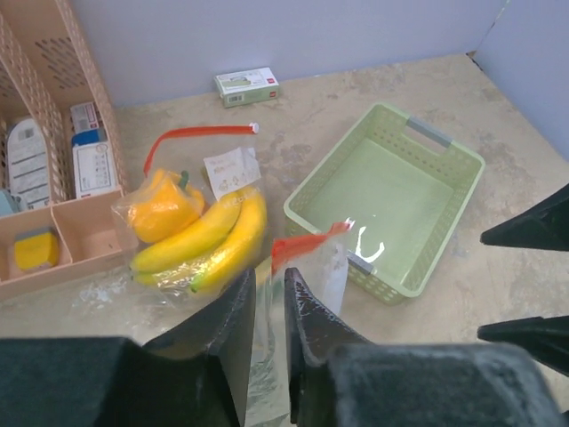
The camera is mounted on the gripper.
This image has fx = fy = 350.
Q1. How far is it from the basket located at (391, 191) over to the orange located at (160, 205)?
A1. 39.3 centimetres.

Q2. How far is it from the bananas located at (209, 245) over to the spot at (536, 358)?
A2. 32.5 centimetres.

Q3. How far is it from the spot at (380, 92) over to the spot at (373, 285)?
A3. 45.8 centimetres.

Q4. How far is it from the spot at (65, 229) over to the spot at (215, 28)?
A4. 40.2 centimetres.

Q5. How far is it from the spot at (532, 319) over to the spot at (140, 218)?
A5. 36.4 centimetres.

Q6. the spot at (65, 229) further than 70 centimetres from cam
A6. No.

